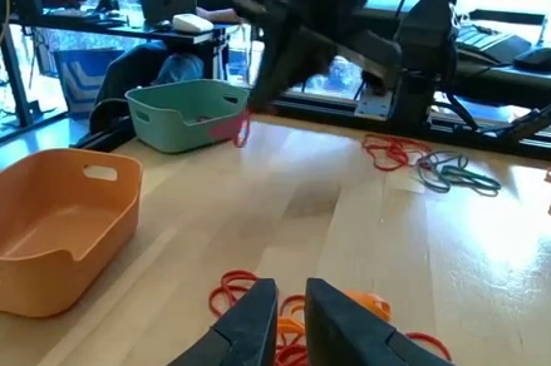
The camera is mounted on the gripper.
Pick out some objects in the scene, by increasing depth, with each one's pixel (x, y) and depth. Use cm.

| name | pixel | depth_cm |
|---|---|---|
| red cord | [225, 288] | 30.2 |
| green plastic basket | [176, 118] | 48.2 |
| dark green cord | [438, 171] | 51.3 |
| red cord | [244, 118] | 56.0 |
| red cord | [397, 149] | 56.7 |
| white computer mouse | [183, 23] | 182.5 |
| blue plastic crate | [80, 73] | 276.3 |

